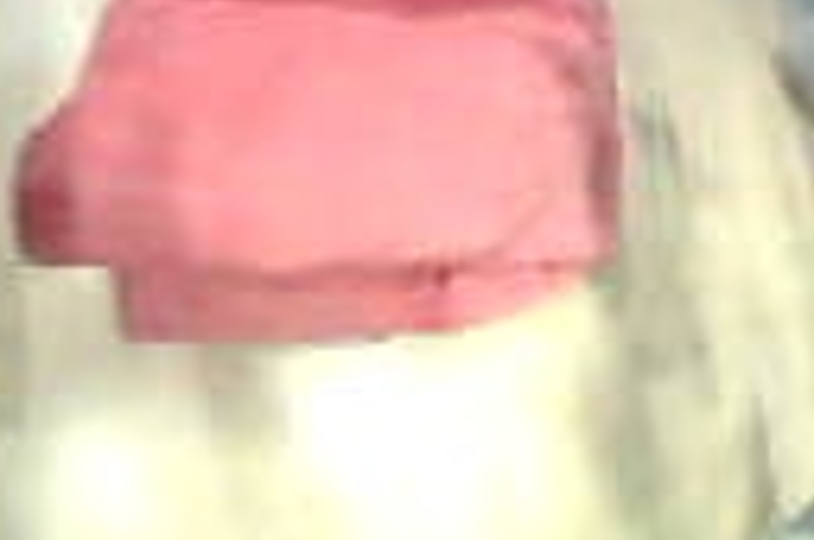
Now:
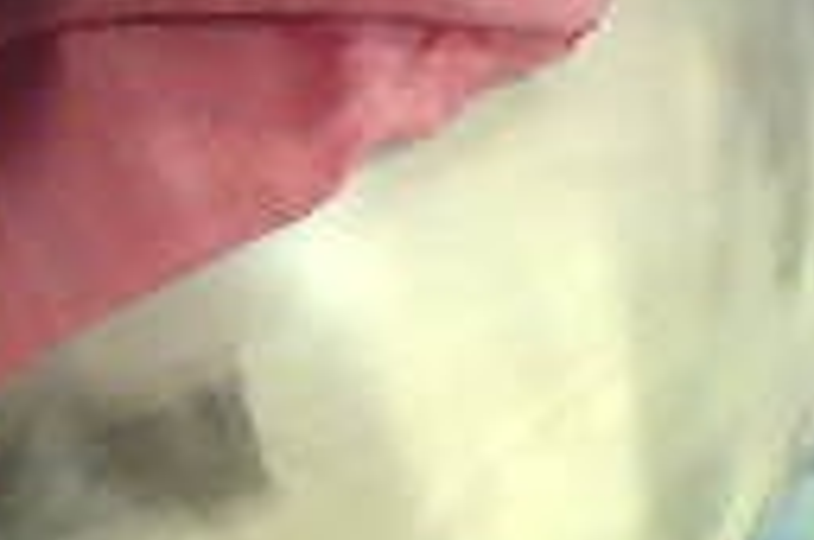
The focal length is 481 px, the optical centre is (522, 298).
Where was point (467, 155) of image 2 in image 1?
[570, 295]
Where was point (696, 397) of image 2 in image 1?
[672, 417]
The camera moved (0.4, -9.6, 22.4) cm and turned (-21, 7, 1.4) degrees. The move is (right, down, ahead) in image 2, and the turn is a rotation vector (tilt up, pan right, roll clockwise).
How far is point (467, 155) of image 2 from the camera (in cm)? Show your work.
Match in image 1: (570, 295)
Lens distortion: small
Without the rotation = (570, 295) rotated by (21, -7, -1.4) degrees = (509, 110)
Disparity in y = 110 − 155 = -45 px
Pixels from centre = 110 − 298 = -188 px
Depth = (focal length × move down − pixels from centre × move ahead) ÷ disparity = (481 × (-9.6) − (-188) × 22.4) ÷ (-45) = (-4617.6 − (-4211.2)) ÷ (-45) = -406.4 ÷ (-45) = 9.0 cm
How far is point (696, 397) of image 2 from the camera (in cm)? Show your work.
Match in image 1: (672, 417)
Lens distortion: small
Without the rotation = (672, 417) rotated by (21, -7, -1.4) degrees = (607, 234)
Disparity in y = 234 − 397 = -163 px
Pixels from centre = 234 − 298 = -64 px
Depth = (focal length × move down − pixels from centre × move ahead) ÷ disparity = (481 × (-9.6) − (-64) × 22.4) ÷ (-163) = (-4617.6 − (-1433.6)) ÷ (-163) = -3184 ÷ (-163) = 19.5 cm
